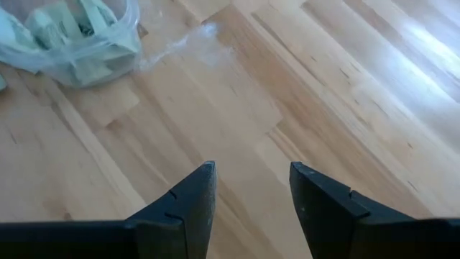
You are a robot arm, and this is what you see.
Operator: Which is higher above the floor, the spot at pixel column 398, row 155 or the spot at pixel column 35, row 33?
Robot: spot at pixel column 35, row 33
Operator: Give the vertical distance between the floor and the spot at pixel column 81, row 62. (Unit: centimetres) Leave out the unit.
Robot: 2.8
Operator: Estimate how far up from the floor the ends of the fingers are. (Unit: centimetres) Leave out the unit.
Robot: 7.4
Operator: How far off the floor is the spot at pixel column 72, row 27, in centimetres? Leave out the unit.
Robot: 3.4
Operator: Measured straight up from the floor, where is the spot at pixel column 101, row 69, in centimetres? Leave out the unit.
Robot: 1.8
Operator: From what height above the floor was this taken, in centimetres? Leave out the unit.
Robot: 18.3
